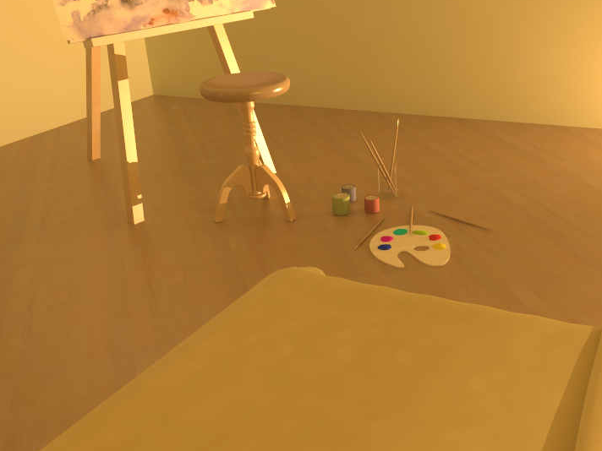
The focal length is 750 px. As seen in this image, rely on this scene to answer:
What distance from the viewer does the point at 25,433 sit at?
6.11 feet

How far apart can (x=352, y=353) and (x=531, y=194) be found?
2.04 meters

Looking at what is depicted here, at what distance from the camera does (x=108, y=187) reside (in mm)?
3588

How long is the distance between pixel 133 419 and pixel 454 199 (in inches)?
86.1

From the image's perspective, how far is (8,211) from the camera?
338 centimetres

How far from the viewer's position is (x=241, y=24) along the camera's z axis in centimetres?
485

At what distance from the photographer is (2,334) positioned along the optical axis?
2.34 m

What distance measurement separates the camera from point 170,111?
194 inches

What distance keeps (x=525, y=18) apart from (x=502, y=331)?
3.00 metres

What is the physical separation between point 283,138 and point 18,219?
1503 millimetres

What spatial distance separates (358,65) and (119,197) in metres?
1.79

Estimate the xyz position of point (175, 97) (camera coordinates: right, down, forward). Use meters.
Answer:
(-0.87, -0.89, 5.31)

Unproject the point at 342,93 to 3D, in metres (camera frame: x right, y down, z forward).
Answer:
(0.25, -0.81, 4.65)

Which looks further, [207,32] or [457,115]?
[207,32]

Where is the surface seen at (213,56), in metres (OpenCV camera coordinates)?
(-0.58, -1.12, 5.05)

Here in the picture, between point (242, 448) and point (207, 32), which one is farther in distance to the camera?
point (207, 32)

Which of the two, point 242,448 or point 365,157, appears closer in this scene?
point 242,448

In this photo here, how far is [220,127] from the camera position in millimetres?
4466

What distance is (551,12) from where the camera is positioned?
3.85 meters

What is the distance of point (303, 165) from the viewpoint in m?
3.70

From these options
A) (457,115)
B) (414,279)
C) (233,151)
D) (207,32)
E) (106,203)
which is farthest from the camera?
(207,32)

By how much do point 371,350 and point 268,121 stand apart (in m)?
3.35

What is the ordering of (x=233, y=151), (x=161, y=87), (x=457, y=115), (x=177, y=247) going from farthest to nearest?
(x=161, y=87) → (x=457, y=115) → (x=233, y=151) → (x=177, y=247)
